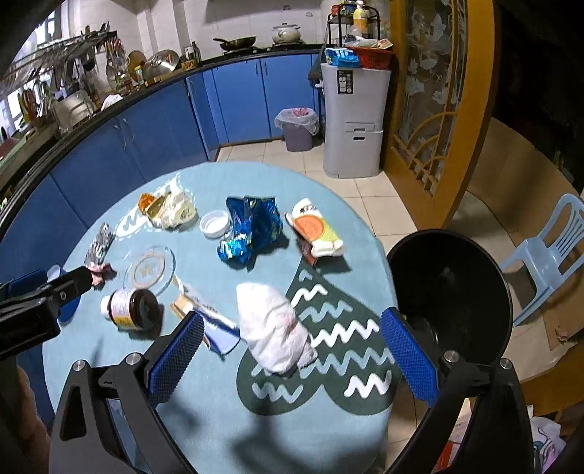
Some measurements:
The point at (458, 121) — depth?
53.3 centimeters
Need to know if the point at (410, 86) is further from the camera than the point at (255, 428). Answer yes or no.
yes
For this photo, is the point at (467, 201) or the point at (304, 105) closer to the camera?
the point at (467, 201)
what is distance between the point at (410, 86) and the point at (255, 428)
130.3 centimeters
